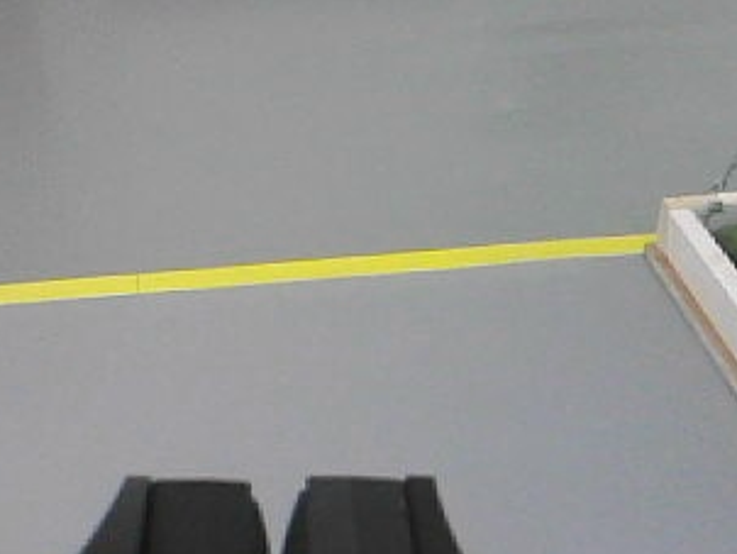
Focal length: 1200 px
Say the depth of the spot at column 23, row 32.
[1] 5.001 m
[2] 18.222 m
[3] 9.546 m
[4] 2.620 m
4

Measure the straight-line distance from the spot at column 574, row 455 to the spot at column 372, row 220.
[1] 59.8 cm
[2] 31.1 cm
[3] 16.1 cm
1

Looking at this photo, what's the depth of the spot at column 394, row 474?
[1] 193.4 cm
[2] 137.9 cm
2

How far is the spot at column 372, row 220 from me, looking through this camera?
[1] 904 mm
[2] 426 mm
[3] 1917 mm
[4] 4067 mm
3

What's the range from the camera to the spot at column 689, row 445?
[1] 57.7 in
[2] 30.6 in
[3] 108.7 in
1

